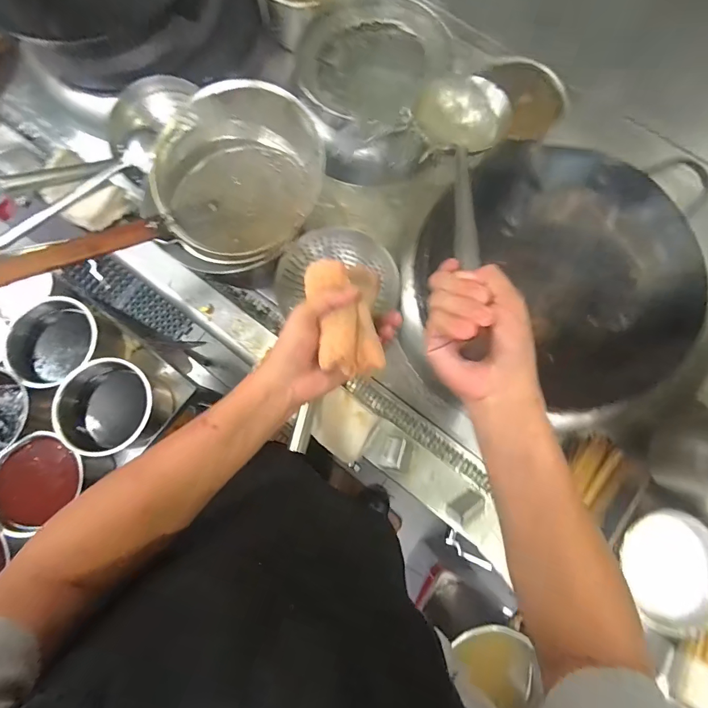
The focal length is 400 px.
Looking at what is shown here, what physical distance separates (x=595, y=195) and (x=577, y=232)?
66 millimetres

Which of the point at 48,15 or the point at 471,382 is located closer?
the point at 471,382

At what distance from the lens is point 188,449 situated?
36.4cm

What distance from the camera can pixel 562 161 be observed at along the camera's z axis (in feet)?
2.161

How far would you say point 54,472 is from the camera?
2.199ft

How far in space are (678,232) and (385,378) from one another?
0.553 m

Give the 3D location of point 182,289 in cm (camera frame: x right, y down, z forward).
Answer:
(-35.6, -13.3, 82.1)

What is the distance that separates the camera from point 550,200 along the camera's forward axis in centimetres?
72.6

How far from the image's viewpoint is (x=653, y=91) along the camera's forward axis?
1.055m

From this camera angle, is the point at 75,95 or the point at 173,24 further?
the point at 75,95

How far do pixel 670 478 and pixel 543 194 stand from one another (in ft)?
1.761

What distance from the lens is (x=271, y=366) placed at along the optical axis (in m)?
0.392

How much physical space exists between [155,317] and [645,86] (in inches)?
70.94

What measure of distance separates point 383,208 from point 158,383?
1.967 ft

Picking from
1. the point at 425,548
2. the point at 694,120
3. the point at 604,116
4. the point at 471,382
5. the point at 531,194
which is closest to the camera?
the point at 471,382

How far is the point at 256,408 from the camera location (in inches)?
15.20

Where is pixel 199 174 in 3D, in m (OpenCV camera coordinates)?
(-0.275, -0.319, 0.707)

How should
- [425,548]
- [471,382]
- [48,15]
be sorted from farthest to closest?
[425,548]
[48,15]
[471,382]

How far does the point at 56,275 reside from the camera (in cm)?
71.6

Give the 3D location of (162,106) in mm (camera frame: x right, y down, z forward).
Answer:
(-397, -512, 821)

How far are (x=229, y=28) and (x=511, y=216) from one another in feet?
2.450

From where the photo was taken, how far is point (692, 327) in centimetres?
58.9

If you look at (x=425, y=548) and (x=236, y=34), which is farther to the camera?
(x=425, y=548)
